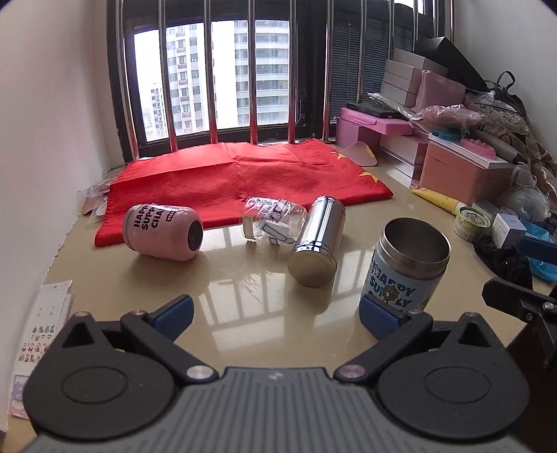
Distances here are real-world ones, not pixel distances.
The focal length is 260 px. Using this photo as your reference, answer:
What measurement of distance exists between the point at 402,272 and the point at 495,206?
1.684ft

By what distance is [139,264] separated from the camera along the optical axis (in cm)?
38.0

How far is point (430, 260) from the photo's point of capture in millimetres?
256

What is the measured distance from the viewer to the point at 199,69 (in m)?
0.667

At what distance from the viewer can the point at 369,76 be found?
799 millimetres

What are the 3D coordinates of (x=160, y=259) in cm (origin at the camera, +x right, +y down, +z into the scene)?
(-19.0, 4.3, 39.3)

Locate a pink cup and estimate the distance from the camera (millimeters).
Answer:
[162,232], 341 millimeters

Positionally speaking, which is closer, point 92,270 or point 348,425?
point 348,425

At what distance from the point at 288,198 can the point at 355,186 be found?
171 mm

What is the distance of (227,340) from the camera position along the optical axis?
27.8 centimetres

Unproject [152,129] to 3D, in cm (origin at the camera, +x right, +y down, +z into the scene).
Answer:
(-43.5, -35.7, 78.4)

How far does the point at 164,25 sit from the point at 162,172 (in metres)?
0.451

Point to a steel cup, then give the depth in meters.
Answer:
[318, 240], 0.324 meters

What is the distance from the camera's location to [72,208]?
49.1 cm

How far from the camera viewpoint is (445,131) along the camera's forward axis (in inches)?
20.43

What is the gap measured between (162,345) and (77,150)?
728 millimetres

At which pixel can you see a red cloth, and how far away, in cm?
(244,178), 57.5 cm

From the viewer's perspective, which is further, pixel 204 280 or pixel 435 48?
pixel 435 48

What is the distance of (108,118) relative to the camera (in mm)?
687

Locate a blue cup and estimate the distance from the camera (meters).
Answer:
(406, 263), 0.216 meters

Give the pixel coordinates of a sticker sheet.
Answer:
[38,335]

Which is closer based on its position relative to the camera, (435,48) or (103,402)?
(103,402)

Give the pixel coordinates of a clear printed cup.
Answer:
(273,223)
